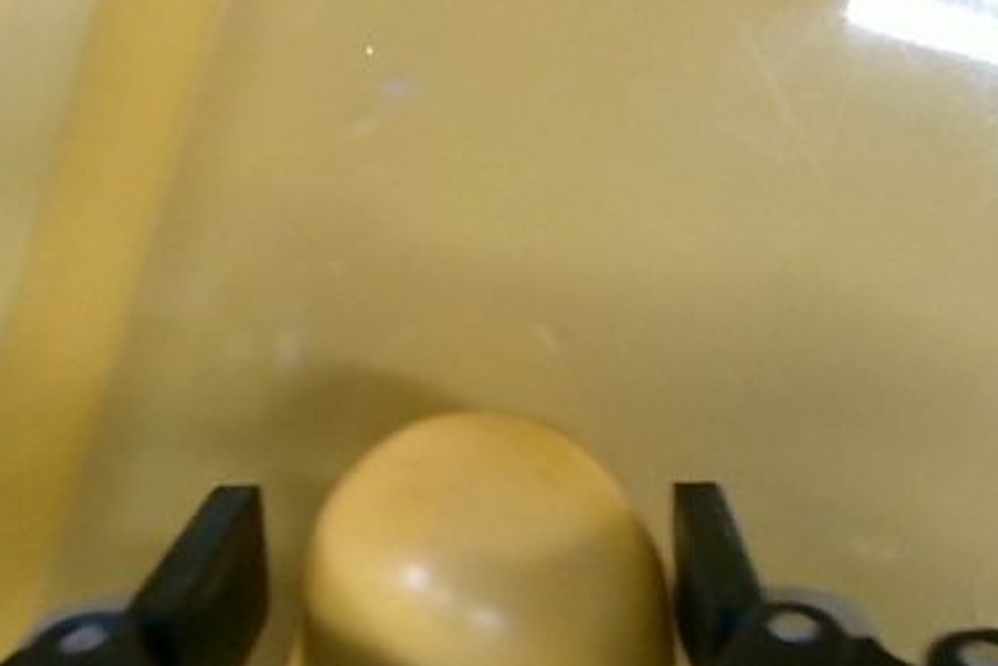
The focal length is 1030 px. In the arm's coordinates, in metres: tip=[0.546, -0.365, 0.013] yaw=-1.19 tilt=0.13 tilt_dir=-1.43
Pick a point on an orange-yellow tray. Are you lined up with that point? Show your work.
Orange-yellow tray: at (790, 284)
Going straight down, the gripper lands at: (469, 575)
Error right in the picture ≈ 0.060 m
Error up in the picture ≈ 0.042 m
Picture right, in the arm's axes = (cos(yaw), sin(yaw)) = (cos(-1.19), sin(-1.19)) = (0.372, -0.928)
Picture up, in the arm's axes = (-sin(yaw), cos(yaw)) = (0.928, 0.372)
Move = error right × picture right + error up × picture up = 0.060 × (0.372, -0.928) + 0.042 × (0.928, 0.372) = (0.061, -0.040) m
Goal = tip + move = (0.546, -0.365) + (0.061, -0.040) = (0.607, -0.405) m
Length of the move = √(0.061² + (-0.040)²) = 0.073 m
Lined up (within 0.02 m)? 0.073 ≥ 0.02, so no
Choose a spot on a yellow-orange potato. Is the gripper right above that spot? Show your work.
Yellow-orange potato: at (481, 588)
Going straight down, the gripper lands at: (469, 575)
Error right in the picture ≈ 0.000 m
Error up in the picture ≈ 0.016 m
Picture right, in the arm's axes = (cos(yaw), sin(yaw)) = (cos(-1.19), sin(-1.19)) = (0.372, -0.928)
Picture up, in the arm's axes = (-sin(yaw), cos(yaw)) = (0.928, 0.372)
Move = error right × picture right + error up × picture up = 0.000 × (0.372, -0.928) + 0.016 × (0.928, 0.372) = (0.015, 0.006) m
Goal = tip + move = (0.546, -0.365) + (0.015, 0.006) = (0.561, -0.359) m
Length of the move = √(0.015² + 0.006²) = 0.016 m
Lined up (within 0.02 m)? 0.016 < 0.02, so yes
